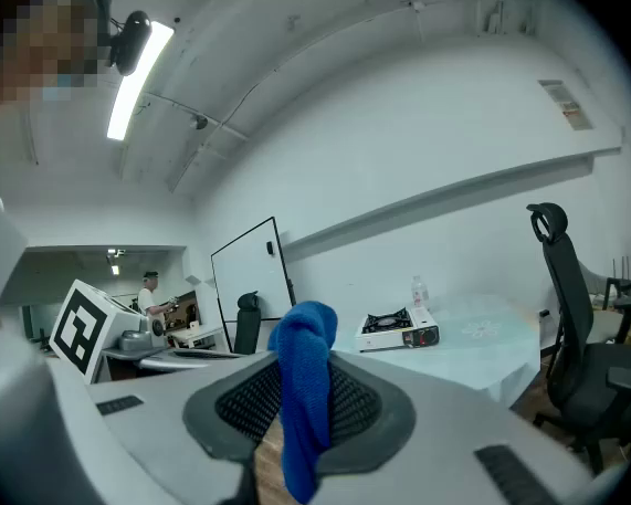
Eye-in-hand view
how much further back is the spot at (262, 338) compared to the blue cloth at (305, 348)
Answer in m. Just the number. 1.77
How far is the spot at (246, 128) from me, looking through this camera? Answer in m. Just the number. 1.80
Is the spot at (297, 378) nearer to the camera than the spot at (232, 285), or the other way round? spot at (297, 378)
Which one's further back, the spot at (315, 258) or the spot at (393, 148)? spot at (315, 258)
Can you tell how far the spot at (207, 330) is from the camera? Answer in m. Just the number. 1.76
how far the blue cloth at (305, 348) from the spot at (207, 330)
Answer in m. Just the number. 2.37
